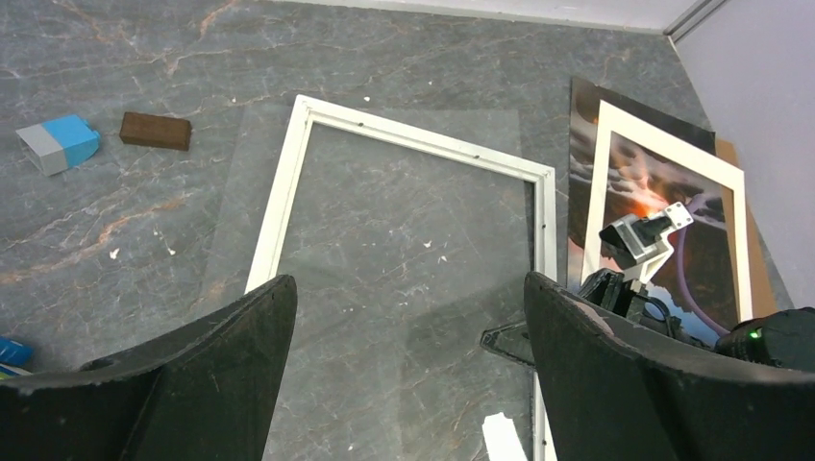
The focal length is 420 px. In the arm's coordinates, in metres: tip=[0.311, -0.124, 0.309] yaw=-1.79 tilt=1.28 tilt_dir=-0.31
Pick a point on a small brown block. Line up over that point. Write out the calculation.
Small brown block: at (148, 130)
Where the gripper would land: (324, 357)
Gap right in the picture ≈ -0.194 m
Gap up in the picture ≈ 0.213 m
Picture right, in the arm's axes = (cos(yaw), sin(yaw)) = (cos(-1.79), sin(-1.79)) = (-0.217, -0.976)
Picture up, in the arm's axes = (-sin(yaw), cos(yaw)) = (0.976, -0.217)
Move = gap right · picture right + gap up · picture up = -0.194 · (-0.217, -0.976) + 0.213 · (0.976, -0.217) = (0.250, 0.143) m
Goal = tip + move = (0.311, -0.124) + (0.250, 0.143) = (0.561, 0.019) m
Length of the move = √(0.250² + 0.143²) = 0.288 m
Lined up already (within 0.02 m)? 0.288 ≥ 0.02, so no
